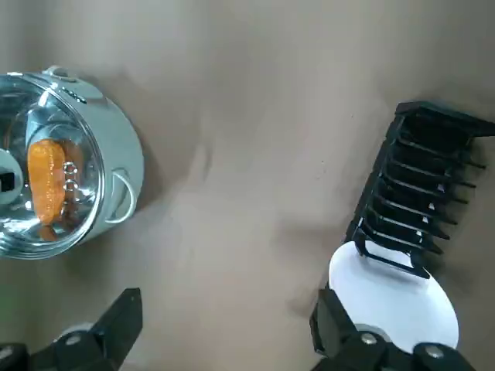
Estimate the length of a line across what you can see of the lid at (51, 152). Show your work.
Physical size ≈ 22.5 cm
Endpoints: (51, 85), (51, 255)
Size in pixels = 255 - 85 = 170 px
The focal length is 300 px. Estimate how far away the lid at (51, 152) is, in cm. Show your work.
Depth = focal length · physical size / size in pixels = 300 · 22.5 / 170 = 39.7 cm
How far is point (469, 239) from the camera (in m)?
0.48
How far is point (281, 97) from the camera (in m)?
0.46
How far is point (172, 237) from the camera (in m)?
0.53
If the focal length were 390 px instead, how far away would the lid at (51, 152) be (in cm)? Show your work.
Depth = focal length · physical size / size in pixels = 390 · 22.5 / 170 = 51.6 cm
